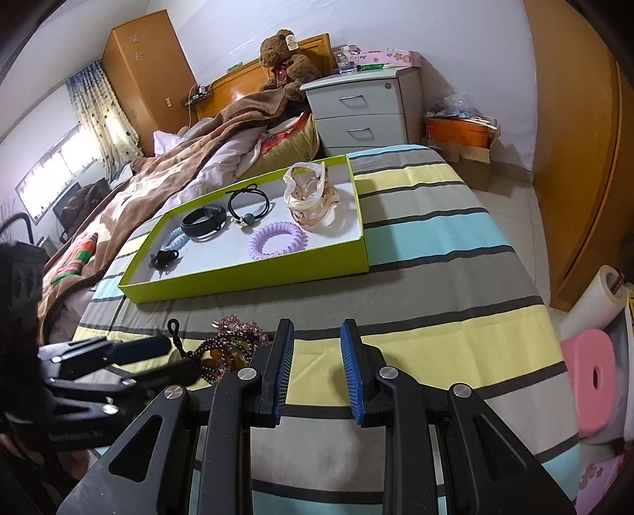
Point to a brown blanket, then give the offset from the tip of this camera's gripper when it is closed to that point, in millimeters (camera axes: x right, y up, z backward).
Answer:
(159, 166), offset (-954, 647, -1052)

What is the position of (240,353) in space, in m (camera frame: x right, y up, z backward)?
(-0.050, -0.058, -0.151)

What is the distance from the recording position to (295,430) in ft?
0.38

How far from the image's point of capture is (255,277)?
0.19 m

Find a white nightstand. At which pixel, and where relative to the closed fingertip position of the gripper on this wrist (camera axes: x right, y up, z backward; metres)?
(365, 107), offset (0.185, 0.626, -0.623)

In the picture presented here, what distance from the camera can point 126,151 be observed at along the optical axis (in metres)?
1.83

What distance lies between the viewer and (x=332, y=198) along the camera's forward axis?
0.760 ft

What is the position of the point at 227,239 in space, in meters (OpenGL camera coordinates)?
(-0.098, 0.031, -0.260)

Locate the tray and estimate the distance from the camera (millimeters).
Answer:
(254,277), 187 millimeters

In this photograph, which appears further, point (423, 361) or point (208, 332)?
point (208, 332)

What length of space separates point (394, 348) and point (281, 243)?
0.460 ft

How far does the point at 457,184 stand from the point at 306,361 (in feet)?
0.76

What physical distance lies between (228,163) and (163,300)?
626 millimetres

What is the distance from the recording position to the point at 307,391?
0.13 meters

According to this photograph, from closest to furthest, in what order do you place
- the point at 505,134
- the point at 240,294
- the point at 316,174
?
the point at 240,294
the point at 316,174
the point at 505,134

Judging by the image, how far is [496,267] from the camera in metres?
0.14

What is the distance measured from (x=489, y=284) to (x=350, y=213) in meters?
0.14

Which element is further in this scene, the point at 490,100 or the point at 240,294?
the point at 490,100

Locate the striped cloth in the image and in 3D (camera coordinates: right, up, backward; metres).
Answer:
(436,277), at (0.086, -0.008, -0.157)

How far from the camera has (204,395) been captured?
71 mm

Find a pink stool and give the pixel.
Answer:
(594, 372)

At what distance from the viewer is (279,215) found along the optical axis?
10.33 inches
